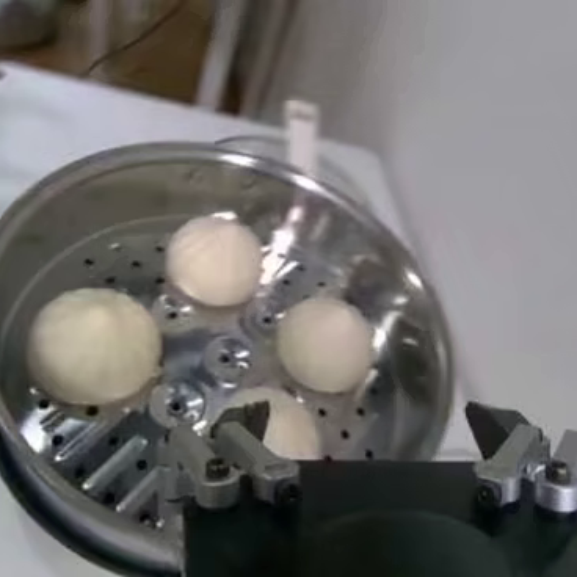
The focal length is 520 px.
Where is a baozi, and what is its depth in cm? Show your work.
Pixel: (93, 345)
Opposite edges: (94, 289), (94, 405)
Size in pixels = 405 - 289 = 116 px
Physical size ≈ 7.0 cm
Depth = focal length × physical size / size in pixels = 520 × 7.0 / 116 = 31.4 cm
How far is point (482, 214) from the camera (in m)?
0.66
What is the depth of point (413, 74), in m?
0.86
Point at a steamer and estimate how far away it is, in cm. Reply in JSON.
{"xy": [27, 251], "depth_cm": 32.9}
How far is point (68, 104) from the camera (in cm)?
70.4
